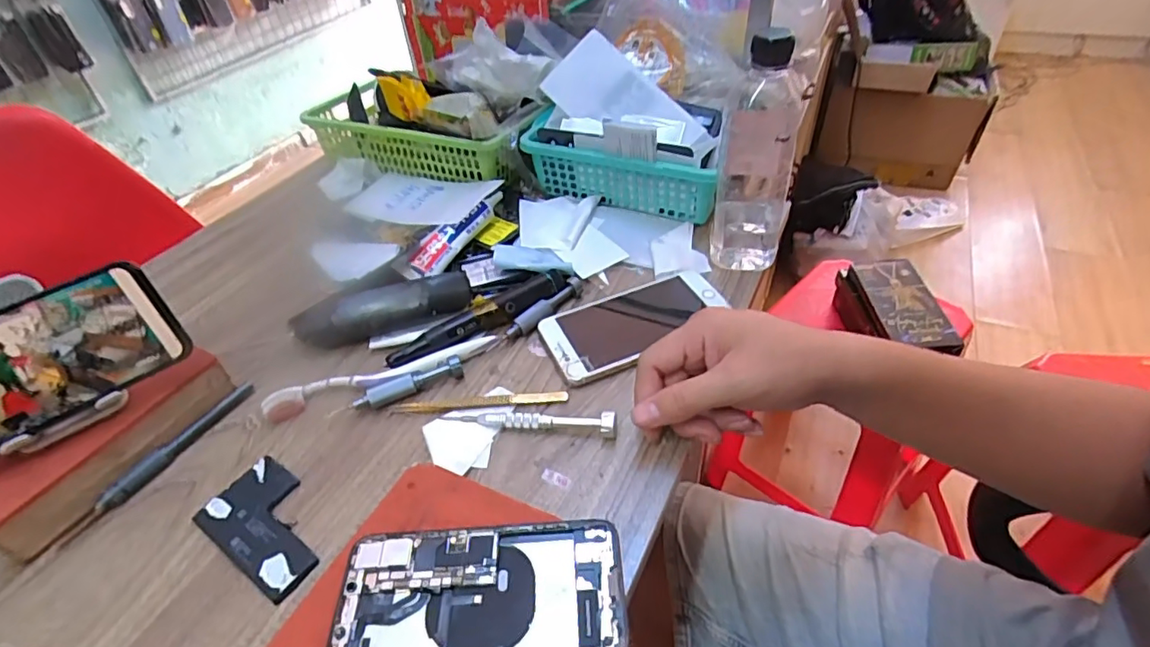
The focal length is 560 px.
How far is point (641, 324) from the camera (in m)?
0.463
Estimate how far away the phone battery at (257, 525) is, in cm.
36.0
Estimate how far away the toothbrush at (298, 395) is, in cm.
43.8
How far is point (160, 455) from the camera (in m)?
0.399
